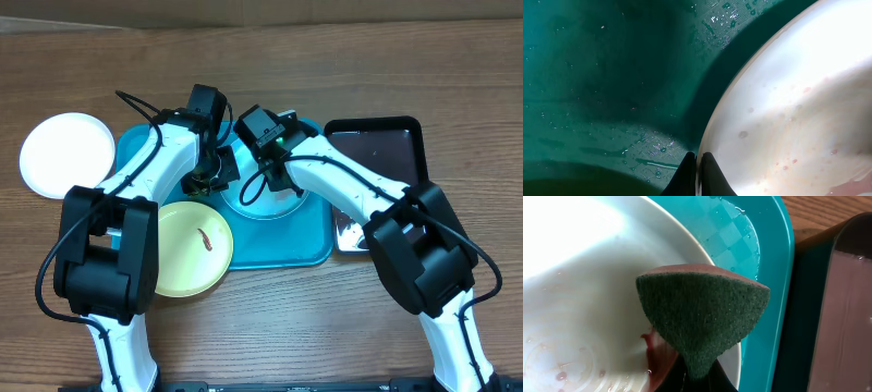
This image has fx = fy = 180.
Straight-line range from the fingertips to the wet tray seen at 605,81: 6 cm.
